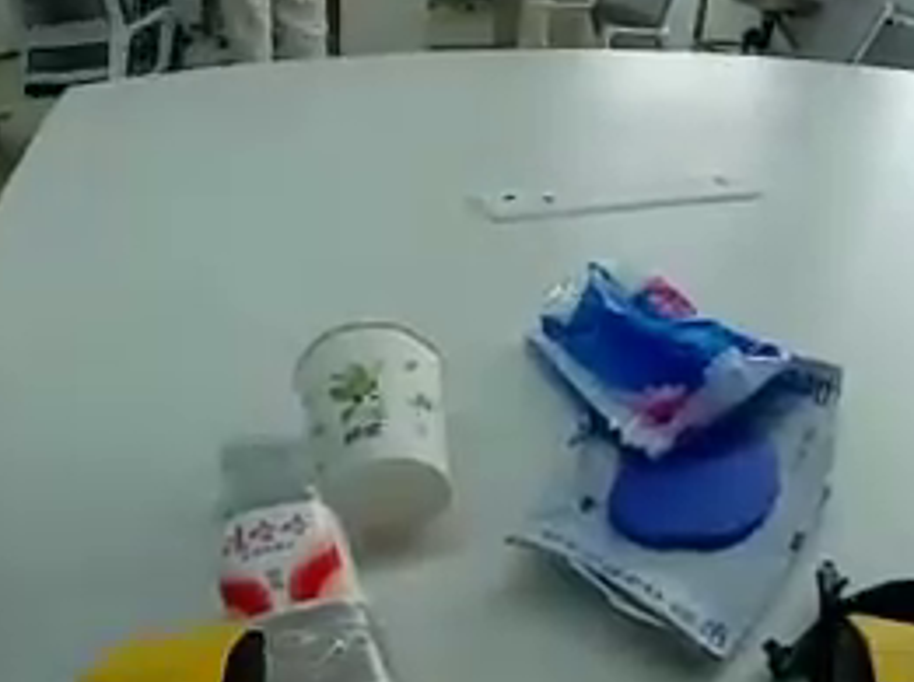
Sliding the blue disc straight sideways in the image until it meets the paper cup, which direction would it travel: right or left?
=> left
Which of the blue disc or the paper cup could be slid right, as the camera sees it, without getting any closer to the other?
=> the blue disc
